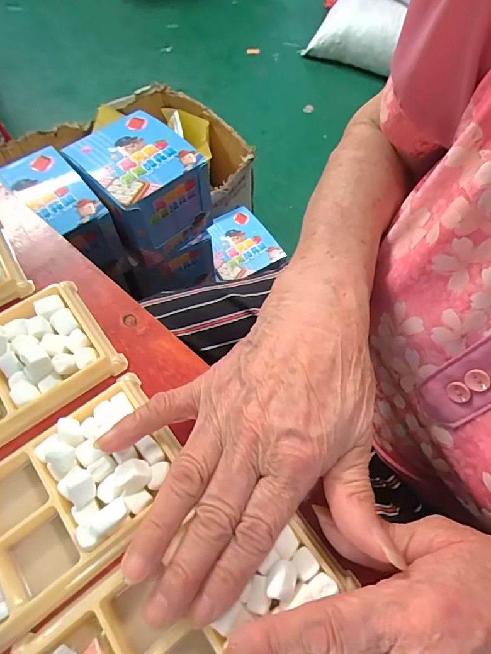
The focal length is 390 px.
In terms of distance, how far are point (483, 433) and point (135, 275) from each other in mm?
547

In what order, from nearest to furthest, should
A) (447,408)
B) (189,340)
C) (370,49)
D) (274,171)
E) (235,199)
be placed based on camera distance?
(447,408), (189,340), (235,199), (274,171), (370,49)

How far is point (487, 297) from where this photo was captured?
20.4cm

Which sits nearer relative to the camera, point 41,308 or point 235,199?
point 41,308

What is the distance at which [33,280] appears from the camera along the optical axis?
0.887ft

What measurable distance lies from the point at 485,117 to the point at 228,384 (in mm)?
182

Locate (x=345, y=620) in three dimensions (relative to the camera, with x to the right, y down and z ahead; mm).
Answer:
(38, 112, 150)

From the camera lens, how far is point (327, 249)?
230 mm

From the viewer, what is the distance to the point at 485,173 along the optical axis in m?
0.18

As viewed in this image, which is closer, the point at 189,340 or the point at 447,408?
the point at 447,408

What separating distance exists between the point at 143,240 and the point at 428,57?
0.45 metres

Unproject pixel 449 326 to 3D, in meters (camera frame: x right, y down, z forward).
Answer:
(0.115, -0.001, 0.221)

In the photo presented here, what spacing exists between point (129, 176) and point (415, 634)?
21.69 inches

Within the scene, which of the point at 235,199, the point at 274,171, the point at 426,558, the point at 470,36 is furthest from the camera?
the point at 274,171

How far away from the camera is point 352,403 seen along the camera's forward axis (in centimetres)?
18.2

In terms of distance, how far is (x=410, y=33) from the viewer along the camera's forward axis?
0.22 m

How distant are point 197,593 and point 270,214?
45.09 inches

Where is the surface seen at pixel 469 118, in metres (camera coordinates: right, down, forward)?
(0.125, -0.116, 0.218)

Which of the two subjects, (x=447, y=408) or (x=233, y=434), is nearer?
(x=233, y=434)

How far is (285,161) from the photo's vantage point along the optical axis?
131.8 centimetres

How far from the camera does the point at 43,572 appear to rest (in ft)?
0.62

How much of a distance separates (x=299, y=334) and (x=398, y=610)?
117mm

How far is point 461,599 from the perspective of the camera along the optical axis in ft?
0.48
